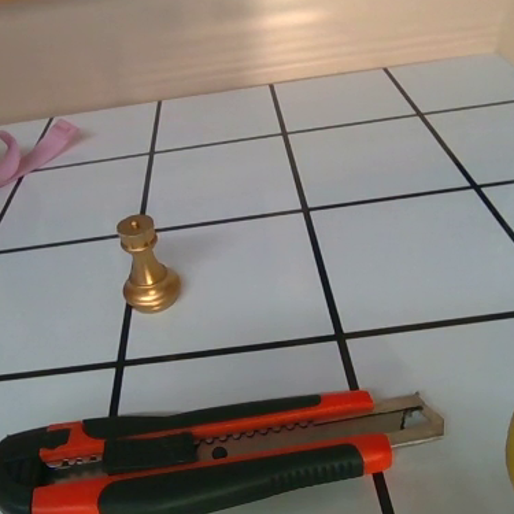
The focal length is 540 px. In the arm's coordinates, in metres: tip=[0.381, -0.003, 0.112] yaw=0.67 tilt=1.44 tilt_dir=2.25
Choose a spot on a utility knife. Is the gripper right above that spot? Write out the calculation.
Utility knife: at (198, 458)
Going straight down, the gripper lands: below the image
Offset right in the image ≈ -0.024 m
Offset up in the image ≈ 0.056 m
Image right, in the arm's axes = (cos(yaw), sin(yaw)) = (cos(0.67), sin(0.67)) = (0.784, 0.621)
Image up, in the arm's axes = (-sin(yaw), cos(yaw)) = (-0.621, 0.784)
Move = offset right × image right + offset up × image up = -0.024 × (0.784, 0.621) + 0.056 × (-0.621, 0.784) = (-0.054, 0.029) m
New position = tip + move = (0.381, -0.003) + (-0.054, 0.029) = (0.327, 0.026) m
Distance to move = √((-0.054)² + 0.029²) = 0.061 m
Lined up (within 0.02 m)? 0.061 ≥ 0.02, so no
